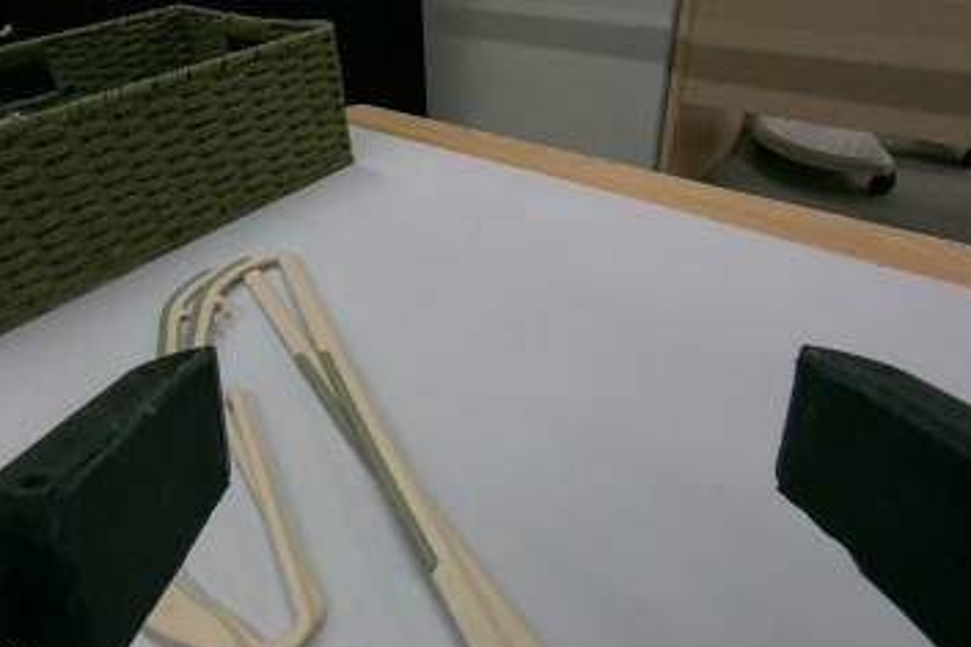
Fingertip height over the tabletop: 14.8 centimeters
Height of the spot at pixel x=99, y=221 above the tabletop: 4.5 centimeters
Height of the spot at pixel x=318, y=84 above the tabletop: 8.0 centimeters
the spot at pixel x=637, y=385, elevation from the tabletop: 0.0 centimeters
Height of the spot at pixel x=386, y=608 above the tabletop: 0.0 centimeters
